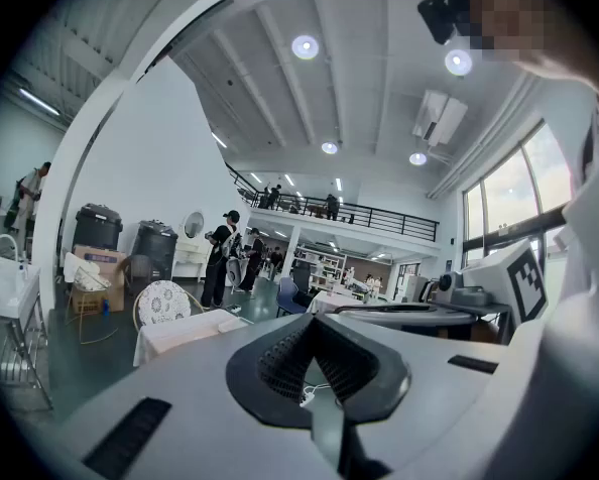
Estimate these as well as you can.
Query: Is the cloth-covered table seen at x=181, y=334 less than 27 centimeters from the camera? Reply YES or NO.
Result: NO.
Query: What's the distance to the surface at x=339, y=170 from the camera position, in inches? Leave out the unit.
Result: 208.5
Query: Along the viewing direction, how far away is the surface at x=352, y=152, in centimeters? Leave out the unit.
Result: 509.6
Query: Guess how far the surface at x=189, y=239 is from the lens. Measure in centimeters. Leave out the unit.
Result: 267.9
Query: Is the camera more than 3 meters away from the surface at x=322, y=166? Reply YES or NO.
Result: YES.
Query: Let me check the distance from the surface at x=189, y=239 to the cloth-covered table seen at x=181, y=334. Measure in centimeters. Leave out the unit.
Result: 266.3
